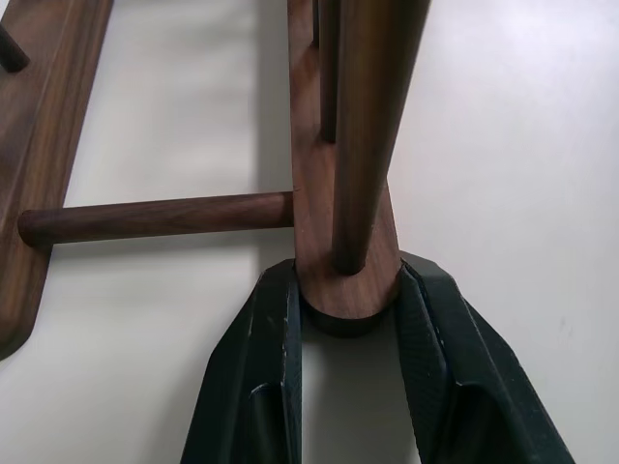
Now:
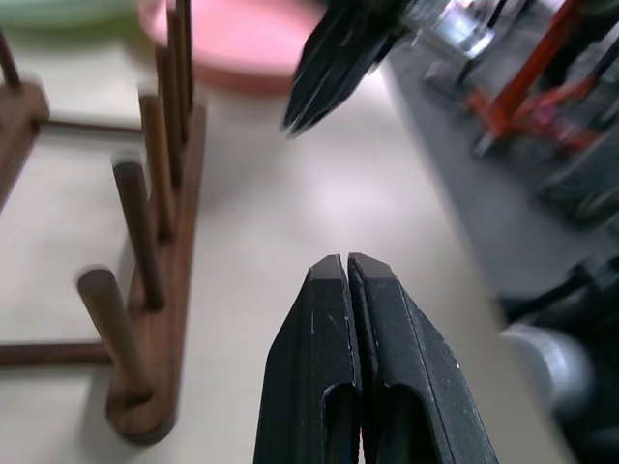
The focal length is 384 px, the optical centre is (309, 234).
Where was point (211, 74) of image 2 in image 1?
out of view
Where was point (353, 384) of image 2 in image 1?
on the gripper
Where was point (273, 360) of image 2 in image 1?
on the gripper
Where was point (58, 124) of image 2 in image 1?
out of view
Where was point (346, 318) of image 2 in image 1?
on the gripper
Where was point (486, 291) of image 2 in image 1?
out of view
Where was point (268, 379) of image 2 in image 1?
on the gripper
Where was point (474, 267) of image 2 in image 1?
out of view
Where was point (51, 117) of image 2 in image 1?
out of view
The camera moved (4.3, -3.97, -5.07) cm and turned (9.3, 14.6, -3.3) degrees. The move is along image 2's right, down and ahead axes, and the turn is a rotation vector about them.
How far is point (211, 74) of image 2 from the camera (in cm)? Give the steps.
Match in image 1: out of view, so can't triangulate
Estimated depth ≈ 30.1 cm
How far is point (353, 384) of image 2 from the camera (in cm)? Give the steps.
Match in image 1: it moves with the camera, so can't triangulate
Estimated depth ≈ 5.9 cm
